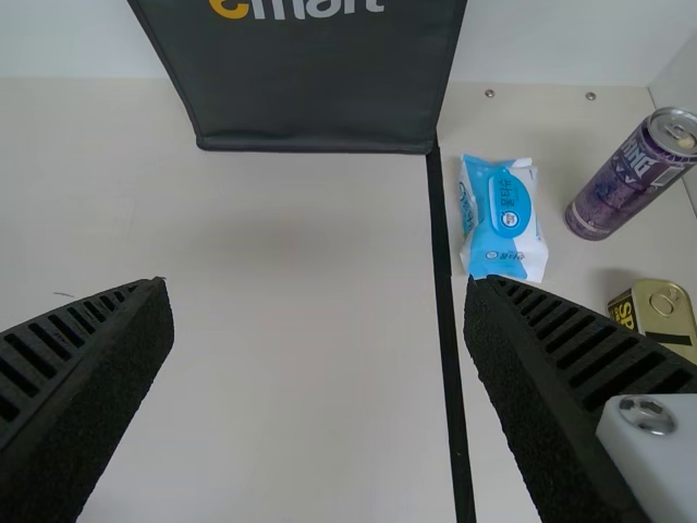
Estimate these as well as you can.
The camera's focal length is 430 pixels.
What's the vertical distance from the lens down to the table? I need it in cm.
approx. 43.3 centimeters
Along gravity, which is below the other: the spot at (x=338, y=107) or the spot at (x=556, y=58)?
the spot at (x=556, y=58)
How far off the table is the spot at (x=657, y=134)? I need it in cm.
approx. 15.4 centimeters
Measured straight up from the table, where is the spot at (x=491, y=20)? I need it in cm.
approx. 8.9 centimeters
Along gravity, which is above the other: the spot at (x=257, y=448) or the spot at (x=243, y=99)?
the spot at (x=243, y=99)
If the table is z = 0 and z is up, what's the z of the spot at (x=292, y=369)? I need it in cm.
approx. 0.0 centimeters
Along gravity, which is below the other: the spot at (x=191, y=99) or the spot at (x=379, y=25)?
the spot at (x=191, y=99)
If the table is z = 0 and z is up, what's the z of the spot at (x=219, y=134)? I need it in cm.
approx. 2.0 centimeters
